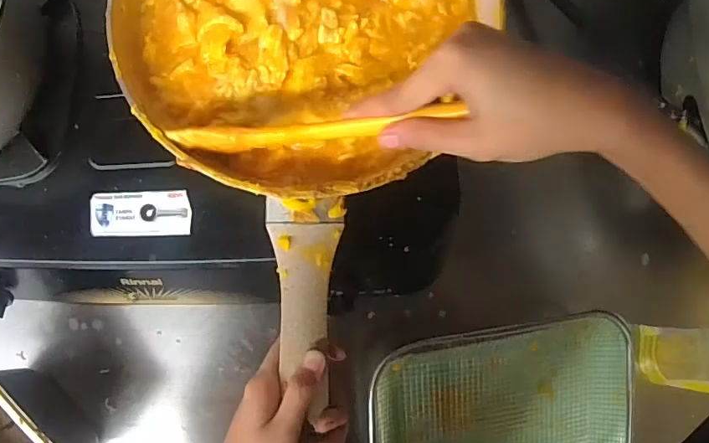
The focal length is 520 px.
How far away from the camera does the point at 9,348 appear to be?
50.5 centimetres

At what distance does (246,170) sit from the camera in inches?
14.33

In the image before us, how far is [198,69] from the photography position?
366 millimetres

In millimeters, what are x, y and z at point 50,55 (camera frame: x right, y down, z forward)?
(-300, -159, 428)

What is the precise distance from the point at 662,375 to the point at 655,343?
4.2 centimetres

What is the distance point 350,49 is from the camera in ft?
1.224

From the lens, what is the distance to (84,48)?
1.452ft

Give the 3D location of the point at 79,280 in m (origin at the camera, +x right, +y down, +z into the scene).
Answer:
(-0.266, 0.066, 0.454)

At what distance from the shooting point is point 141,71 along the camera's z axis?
35.1cm

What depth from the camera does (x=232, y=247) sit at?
1.439ft

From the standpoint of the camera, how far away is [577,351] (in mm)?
544

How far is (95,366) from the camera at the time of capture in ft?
1.666

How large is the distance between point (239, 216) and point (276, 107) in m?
0.114

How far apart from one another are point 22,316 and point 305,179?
16.27 inches

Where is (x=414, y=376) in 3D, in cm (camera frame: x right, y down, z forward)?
(6.6, 16.6, 53.4)
